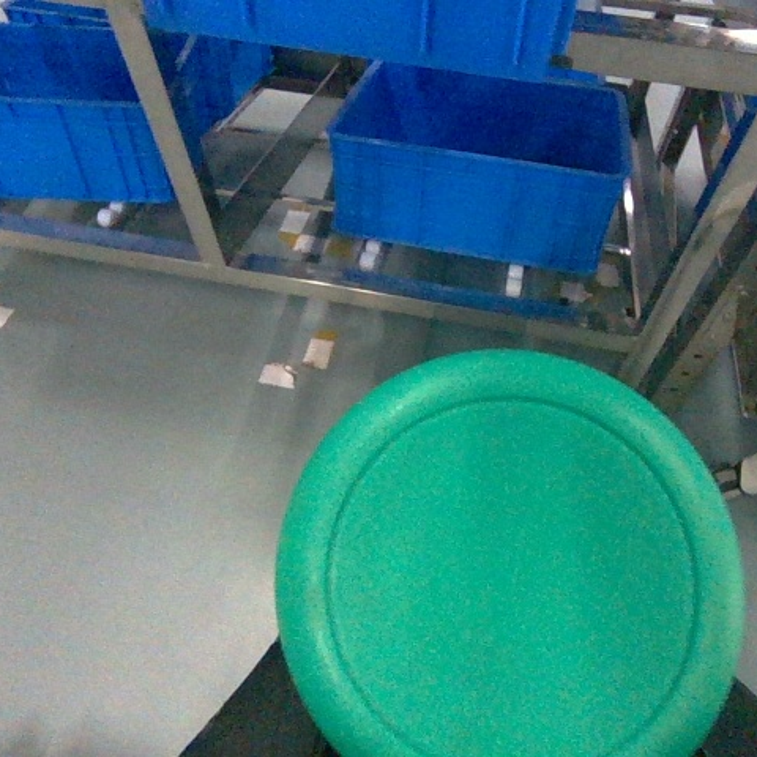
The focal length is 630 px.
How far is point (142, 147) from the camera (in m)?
0.946
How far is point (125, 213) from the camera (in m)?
1.033
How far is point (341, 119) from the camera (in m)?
0.906
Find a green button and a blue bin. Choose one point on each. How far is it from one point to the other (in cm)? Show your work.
Green button: pixel (511, 582), depth: about 6.8 cm
Blue bin: pixel (511, 193), depth: about 88.1 cm
Difference across the image: about 32.7 cm
Depth difference = 88.1 - 6.8 = 81.3 cm
Straight-line distance = sqrt(difference across the image^2 + depth difference^2) = sqrt(32.7^2 + 81.3^2) = 87.6 cm
